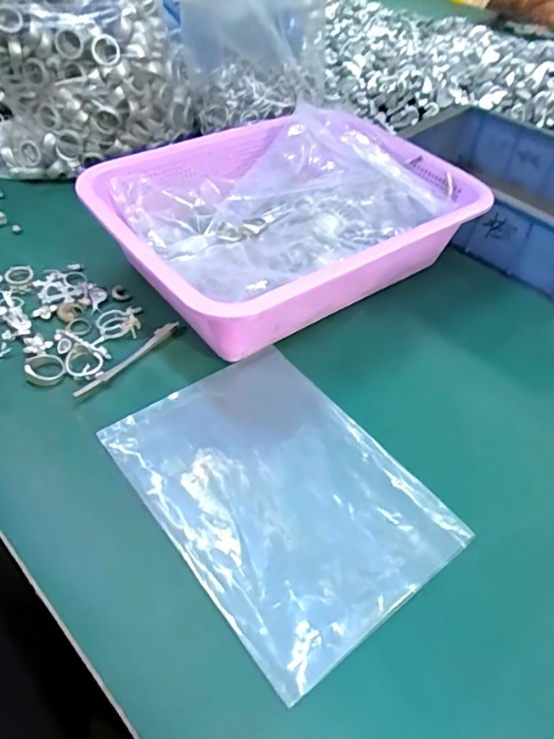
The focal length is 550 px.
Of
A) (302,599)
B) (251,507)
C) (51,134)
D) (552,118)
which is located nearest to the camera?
(302,599)

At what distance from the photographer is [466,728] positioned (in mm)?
264

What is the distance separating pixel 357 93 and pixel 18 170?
1.490 ft

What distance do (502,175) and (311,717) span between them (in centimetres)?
59.0

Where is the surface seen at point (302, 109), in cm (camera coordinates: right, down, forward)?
(2.4, -25.4, 53.3)

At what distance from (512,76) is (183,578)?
731mm

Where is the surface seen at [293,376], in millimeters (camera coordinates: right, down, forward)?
(13, 5, 414)

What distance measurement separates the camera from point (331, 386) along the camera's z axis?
415 millimetres

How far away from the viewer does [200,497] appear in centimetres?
33.6

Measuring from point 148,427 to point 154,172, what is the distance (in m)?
0.232

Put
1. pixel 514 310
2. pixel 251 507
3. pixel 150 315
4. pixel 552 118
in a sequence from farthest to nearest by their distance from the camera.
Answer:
pixel 552 118 > pixel 514 310 > pixel 150 315 > pixel 251 507

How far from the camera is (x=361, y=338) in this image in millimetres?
444

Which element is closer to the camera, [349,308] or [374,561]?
[374,561]

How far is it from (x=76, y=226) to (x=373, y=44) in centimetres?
62.7

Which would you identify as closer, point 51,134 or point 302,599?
point 302,599

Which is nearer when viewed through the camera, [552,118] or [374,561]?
[374,561]

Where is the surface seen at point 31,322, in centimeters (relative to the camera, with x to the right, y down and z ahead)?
(-19.4, -3.7, 43.0)

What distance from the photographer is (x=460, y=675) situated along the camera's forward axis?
0.917 ft

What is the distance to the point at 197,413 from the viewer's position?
38.0 centimetres

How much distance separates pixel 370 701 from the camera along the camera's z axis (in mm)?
267

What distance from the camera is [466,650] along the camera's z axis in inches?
11.34

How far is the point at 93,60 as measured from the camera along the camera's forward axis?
0.503m

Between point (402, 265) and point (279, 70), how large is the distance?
301 mm
